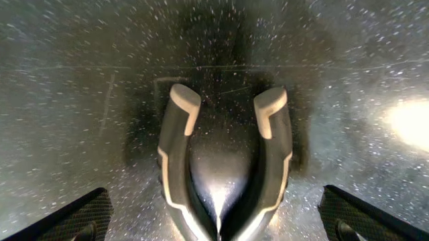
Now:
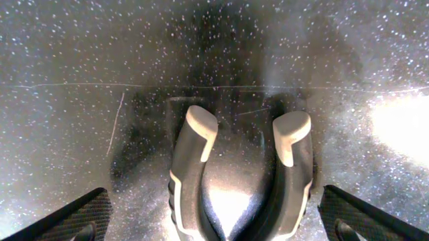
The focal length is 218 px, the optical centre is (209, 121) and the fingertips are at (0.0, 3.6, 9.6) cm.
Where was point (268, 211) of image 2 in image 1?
[253, 187]
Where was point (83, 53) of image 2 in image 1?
[75, 37]
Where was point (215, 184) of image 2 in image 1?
[203, 162]
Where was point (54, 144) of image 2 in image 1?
[50, 126]
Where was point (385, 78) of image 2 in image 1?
[358, 55]
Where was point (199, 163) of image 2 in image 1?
[183, 136]
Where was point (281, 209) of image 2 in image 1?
[264, 182]
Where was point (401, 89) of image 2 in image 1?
[374, 66]
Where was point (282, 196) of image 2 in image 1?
[264, 169]
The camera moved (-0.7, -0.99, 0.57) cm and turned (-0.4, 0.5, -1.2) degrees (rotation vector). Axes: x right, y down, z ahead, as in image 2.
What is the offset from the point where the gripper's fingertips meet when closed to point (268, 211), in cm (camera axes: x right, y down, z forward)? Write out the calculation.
In image 1: (253, 187)
Lens distortion: small
Without the rotation = (253, 187) rotated by (0.4, -0.5, 1.2) degrees = (250, 186)
Shift in y = 186 - 211 = -25 px
Pixels from centre = 186 - 121 = 65 px
Depth = (focal length * move down - pixels from centre * move ahead) / shift = (218 * (-0.99) - 65 * 0.57) / (-25) = (-215.82 - 37.05) / (-25) = -252.87 / (-25) = 10.1 cm
Right of the camera = (x - centre x) * depth / focal length = (268 - 209) * 10.1 / 218 = 2.7 cm
Down from the camera = (y - centre y) * depth / focal length = (211 - 121) * 10.1 / 218 = 4.2 cm
From the fingertips = (right, down, depth) - fingertips = (2.7, 4.2, 10.1) - (0.0, 3.6, 9.6) = (2.7, 0.6, 0.5) cm
Would the fingertips close on that exact spot? maybe
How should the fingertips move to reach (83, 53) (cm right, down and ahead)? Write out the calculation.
In image 1: (75, 37)
Lens distortion: small
Without the rotation = (75, 37) rotated by (0.4, -0.5, 1.2) degrees = (74, 32)
Shift in y = 32 - 53 = -21 px
Pixels from centre = 32 - 121 = -89 px
Depth = (focal length * move down - pixels from centre * move ahead) / shift = (218 * (-0.99) - (-89) * 0.57) / (-21) = (-215.82 - (-50.73)) / (-21) = -165.09 / (-21) = 7.9 cm
Right of the camera = (x - centre x) * depth / focal length = (83 - 209) * 7.9 / 218 = -4.6 cm
Down from the camera = (y - centre y) * depth / focal length = (53 - 121) * 7.9 / 218 = -2.5 cm
From the fingertips = (right, down, depth) - fingertips = (-4.6, -2.5, 7.9) - (0.0, 3.6, 9.6) = (-4.6, -6.1, -1.7) cm
Would the fingertips close on that exact spot? no
